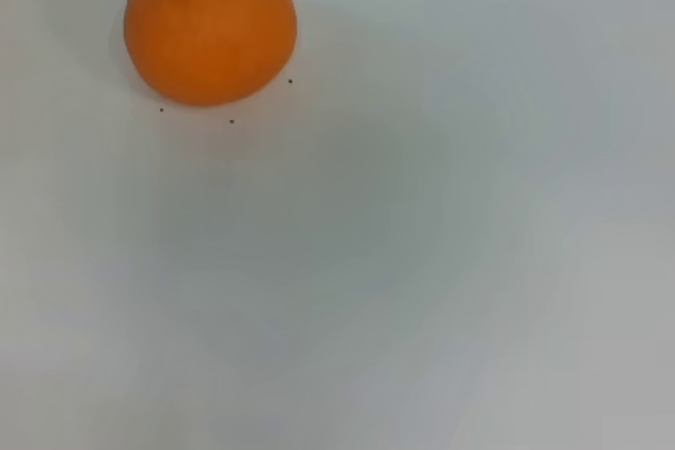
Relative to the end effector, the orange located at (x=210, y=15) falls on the left.
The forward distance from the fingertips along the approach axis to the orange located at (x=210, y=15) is 33 cm.
